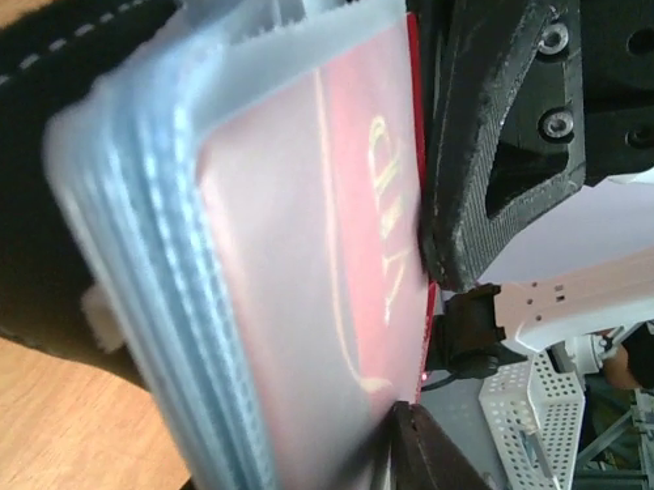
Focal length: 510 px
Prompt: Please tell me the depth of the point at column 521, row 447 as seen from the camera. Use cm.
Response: Roughly 78.3 cm from the viewpoint.

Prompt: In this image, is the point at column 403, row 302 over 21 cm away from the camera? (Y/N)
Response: N.

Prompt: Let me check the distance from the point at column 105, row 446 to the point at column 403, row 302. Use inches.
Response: I'd say 10.4 in.

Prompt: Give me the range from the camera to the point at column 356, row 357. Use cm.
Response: About 7.6 cm.

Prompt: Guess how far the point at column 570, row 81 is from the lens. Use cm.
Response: 11.9 cm, roughly.

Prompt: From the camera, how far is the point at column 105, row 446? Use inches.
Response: That's 11.3 in.

